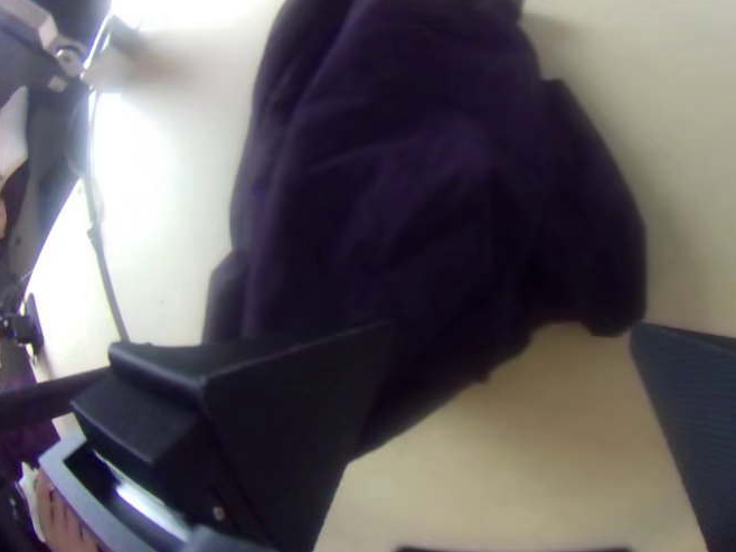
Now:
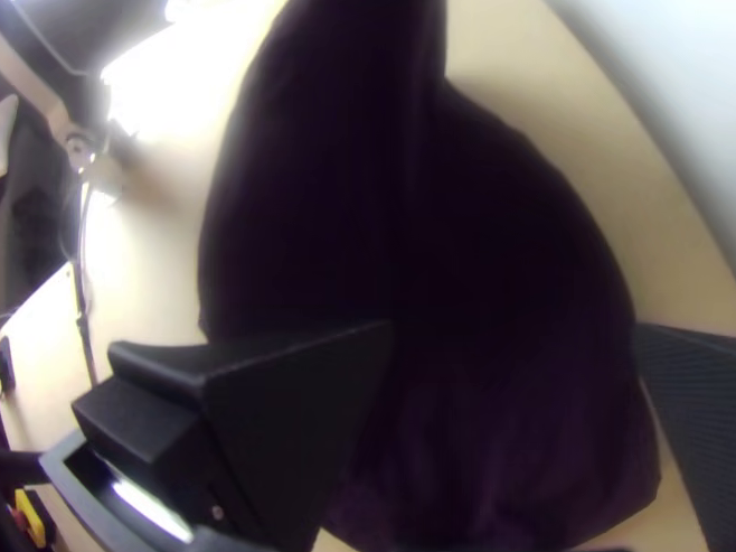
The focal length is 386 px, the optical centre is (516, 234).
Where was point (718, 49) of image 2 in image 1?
out of view
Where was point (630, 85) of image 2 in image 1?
out of view
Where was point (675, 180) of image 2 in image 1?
out of view
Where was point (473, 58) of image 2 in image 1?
out of view
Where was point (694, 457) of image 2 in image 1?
on the gripper
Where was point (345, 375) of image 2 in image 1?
on the gripper
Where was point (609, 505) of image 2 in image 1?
hidden
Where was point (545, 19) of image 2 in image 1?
out of view
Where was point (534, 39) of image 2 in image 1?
out of view
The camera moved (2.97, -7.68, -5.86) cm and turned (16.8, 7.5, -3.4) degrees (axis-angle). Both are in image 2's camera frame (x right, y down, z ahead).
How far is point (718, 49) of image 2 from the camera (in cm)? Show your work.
Same point in image 1: out of view, so can't triangulate
Depth ≈ 50.7 cm
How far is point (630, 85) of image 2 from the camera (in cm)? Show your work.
Same point in image 1: out of view, so can't triangulate
Depth ≈ 71.3 cm
